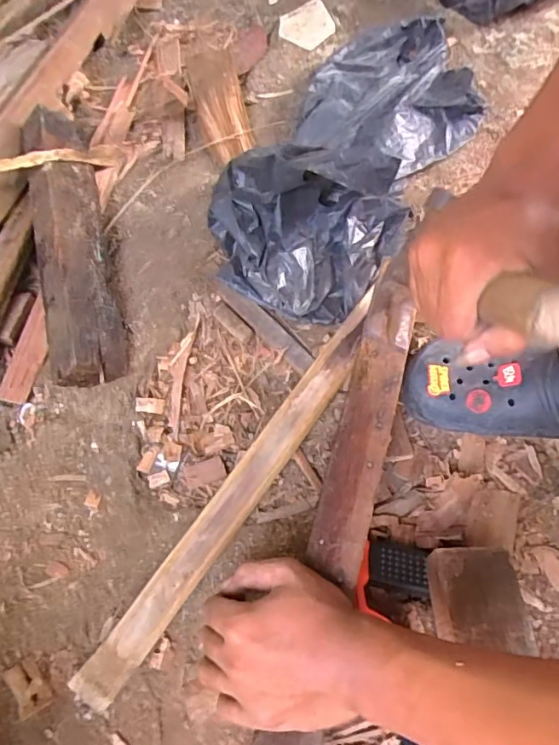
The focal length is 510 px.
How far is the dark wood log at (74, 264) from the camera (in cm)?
52.7
